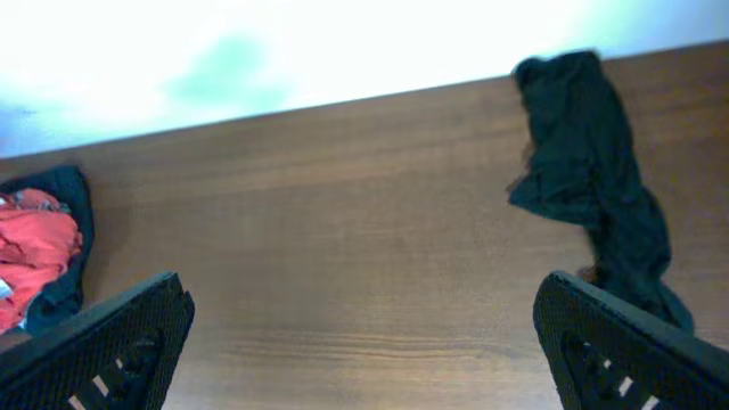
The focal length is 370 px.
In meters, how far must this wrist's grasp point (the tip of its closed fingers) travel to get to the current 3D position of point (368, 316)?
0.45

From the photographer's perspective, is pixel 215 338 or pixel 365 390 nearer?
pixel 365 390

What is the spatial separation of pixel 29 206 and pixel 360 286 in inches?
23.59

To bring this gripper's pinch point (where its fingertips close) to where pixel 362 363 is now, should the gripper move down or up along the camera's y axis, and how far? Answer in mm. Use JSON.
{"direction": "down", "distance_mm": 188}

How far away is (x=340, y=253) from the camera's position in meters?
0.57

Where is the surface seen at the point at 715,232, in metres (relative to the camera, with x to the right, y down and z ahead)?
(0.447, 0.037, 0.462)

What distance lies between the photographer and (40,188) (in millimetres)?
697

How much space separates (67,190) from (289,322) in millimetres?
511

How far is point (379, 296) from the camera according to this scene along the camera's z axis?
0.54 m

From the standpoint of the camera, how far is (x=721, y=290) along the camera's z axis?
442 millimetres

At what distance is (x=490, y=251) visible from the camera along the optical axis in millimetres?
520

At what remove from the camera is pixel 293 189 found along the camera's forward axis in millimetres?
624

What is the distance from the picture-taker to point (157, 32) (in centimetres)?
49.4

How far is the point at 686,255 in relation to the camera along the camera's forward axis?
462 millimetres

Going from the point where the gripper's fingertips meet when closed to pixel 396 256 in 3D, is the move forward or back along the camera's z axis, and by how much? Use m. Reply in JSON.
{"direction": "forward", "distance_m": 0.453}

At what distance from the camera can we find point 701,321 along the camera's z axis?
0.44 m

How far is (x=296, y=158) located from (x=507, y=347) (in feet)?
1.42

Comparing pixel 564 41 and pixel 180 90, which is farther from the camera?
pixel 180 90

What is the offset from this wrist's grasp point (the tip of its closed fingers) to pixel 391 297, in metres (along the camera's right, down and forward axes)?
(0.043, 0.100, 0.436)

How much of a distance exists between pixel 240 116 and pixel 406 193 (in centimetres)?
35.1

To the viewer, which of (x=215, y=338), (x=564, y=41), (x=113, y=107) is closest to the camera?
(x=564, y=41)

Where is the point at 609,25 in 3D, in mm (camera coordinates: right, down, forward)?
(341, -244, 501)

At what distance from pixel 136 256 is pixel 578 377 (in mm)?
730

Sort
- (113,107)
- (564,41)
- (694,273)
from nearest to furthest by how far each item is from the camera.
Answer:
1. (694,273)
2. (564,41)
3. (113,107)

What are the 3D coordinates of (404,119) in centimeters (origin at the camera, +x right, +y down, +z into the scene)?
(7.3, -14.1, 61.5)

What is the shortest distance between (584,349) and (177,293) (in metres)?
0.10

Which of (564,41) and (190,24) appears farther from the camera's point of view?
(564,41)
